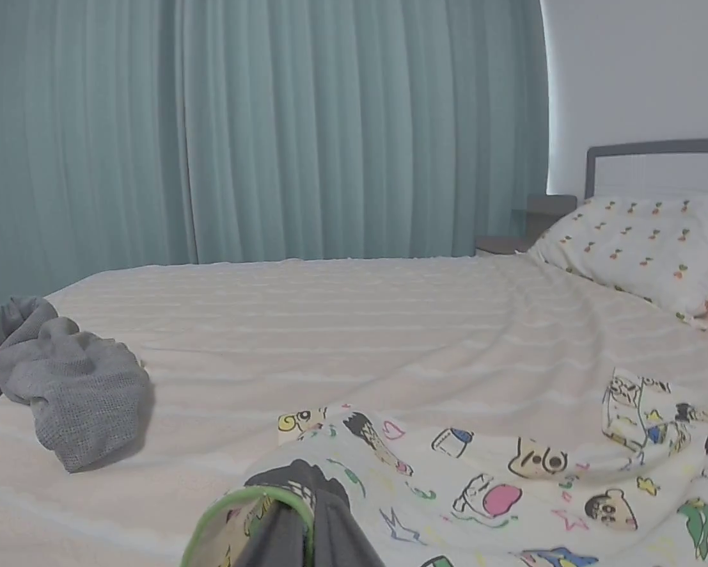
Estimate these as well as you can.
**Question:** Estimate how far from the lens the spot at pixel (x=273, y=271) is.
[A] 3.6in
[B] 37.9in
[C] 7.8in
[D] 17.2in
**Answer:** B

**Question:** Give me the range from the camera to the spot at pixel (x=420, y=290).
[A] 47.6in
[B] 30.0in
[C] 18.9in
**Answer:** B

**Question:** Ranking the spot at pixel (x=82, y=511) and the spot at pixel (x=411, y=56) by distance from the camera, which comes out farther?
[A] the spot at pixel (x=411, y=56)
[B] the spot at pixel (x=82, y=511)
**Answer:** A

**Question:** Tell me the distance from the viewpoint to the spot at pixel (x=288, y=132).
[A] 52.9in
[B] 31.2in
[C] 18.5in
**Answer:** A

**Question:** Quick check: how far is the spot at pixel (x=273, y=271) from the spot at pixel (x=93, y=65)?
[A] 54.0in
[B] 27.9in
**Answer:** A

**Question:** At what distance from the camera does the spot at pixel (x=393, y=187) appear?
[A] 85.1in
[B] 38.7in
[C] 57.4in
[D] 126.3in
**Answer:** C

**Question:** Need depth of the spot at pixel (x=93, y=65) from the camera.
[A] 23.2in
[B] 43.5in
**Answer:** B

**Question:** distance the spot at pixel (x=288, y=132) and the spot at pixel (x=420, y=290)
[A] 165.5in
[B] 79.6in
[C] 344.0in
[D] 38.3in
**Answer:** D

